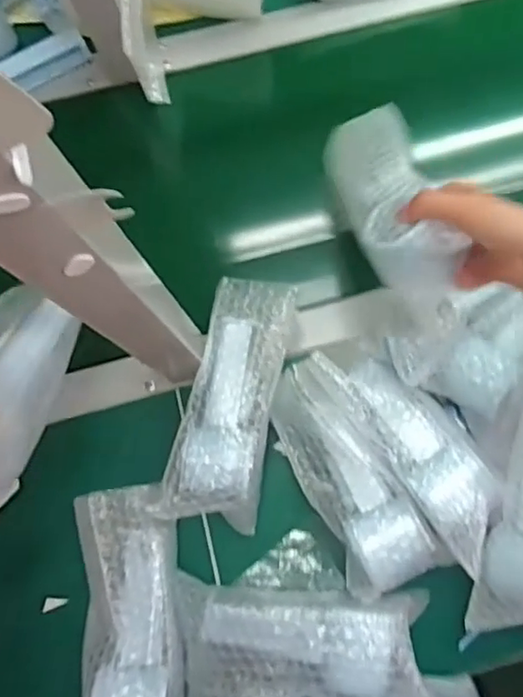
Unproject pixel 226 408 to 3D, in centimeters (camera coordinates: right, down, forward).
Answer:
(-2.8, 4.8, 50.9)

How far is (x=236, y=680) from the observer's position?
0.482 m

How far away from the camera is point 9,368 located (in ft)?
1.379

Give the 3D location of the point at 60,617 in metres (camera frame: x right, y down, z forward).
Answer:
(-0.173, 0.232, 0.561)

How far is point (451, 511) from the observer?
1.528 feet

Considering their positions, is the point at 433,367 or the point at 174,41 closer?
the point at 433,367

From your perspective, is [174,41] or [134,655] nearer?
[134,655]

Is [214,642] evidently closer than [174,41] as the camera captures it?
Yes

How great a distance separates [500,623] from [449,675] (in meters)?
0.092

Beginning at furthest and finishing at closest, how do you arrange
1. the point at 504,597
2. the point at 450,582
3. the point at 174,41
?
the point at 174,41
the point at 450,582
the point at 504,597

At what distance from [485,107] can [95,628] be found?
3.400ft

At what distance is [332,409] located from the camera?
0.505 m

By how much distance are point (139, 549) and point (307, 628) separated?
0.470ft

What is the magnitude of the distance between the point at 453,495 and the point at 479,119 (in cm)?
87.4

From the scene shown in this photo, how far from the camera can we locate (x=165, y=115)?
74.1cm

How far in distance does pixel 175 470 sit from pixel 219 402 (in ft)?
0.212

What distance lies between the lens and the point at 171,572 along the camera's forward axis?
0.511 m

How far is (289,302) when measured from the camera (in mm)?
517

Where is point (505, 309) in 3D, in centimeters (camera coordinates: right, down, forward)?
(21.6, -3.5, 51.7)

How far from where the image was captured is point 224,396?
51.2cm

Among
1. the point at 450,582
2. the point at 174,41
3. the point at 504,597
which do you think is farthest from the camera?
the point at 174,41

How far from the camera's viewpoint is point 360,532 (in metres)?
0.489

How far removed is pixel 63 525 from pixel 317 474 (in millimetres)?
237
